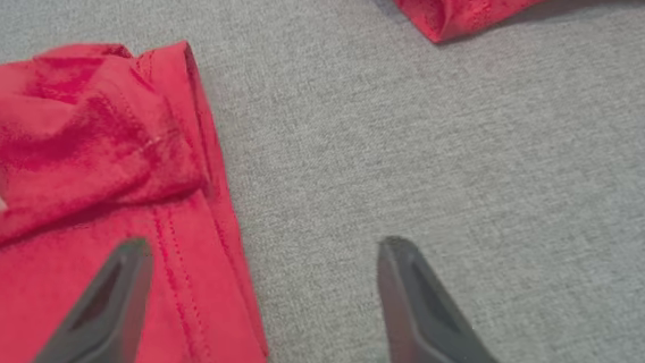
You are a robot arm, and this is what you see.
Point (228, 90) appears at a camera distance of 19.8 centimetres.
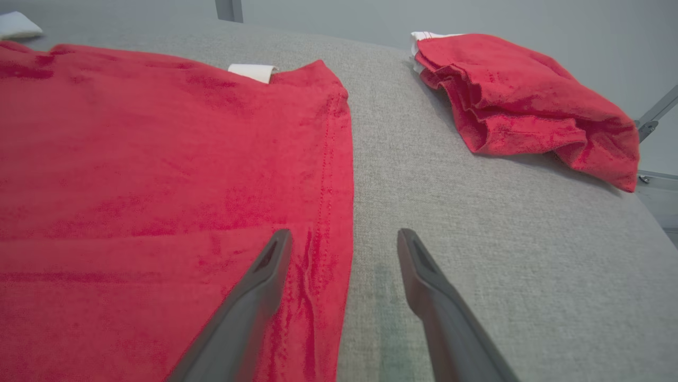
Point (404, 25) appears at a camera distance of 51.4 centimetres.
